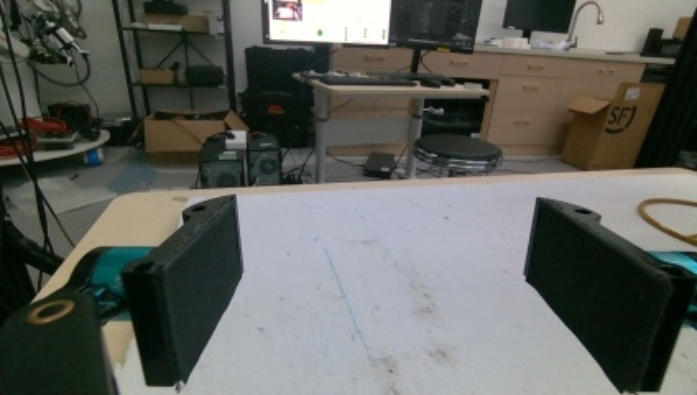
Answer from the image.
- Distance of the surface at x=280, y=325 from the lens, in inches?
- about 9.1 in
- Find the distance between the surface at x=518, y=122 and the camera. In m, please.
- about 2.932 m
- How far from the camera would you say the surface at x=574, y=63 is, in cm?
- about 280.1 cm
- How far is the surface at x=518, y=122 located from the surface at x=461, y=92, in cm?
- about 161.3 cm
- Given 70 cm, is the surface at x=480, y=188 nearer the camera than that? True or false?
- true
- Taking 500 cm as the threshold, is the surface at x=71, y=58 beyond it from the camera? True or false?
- false
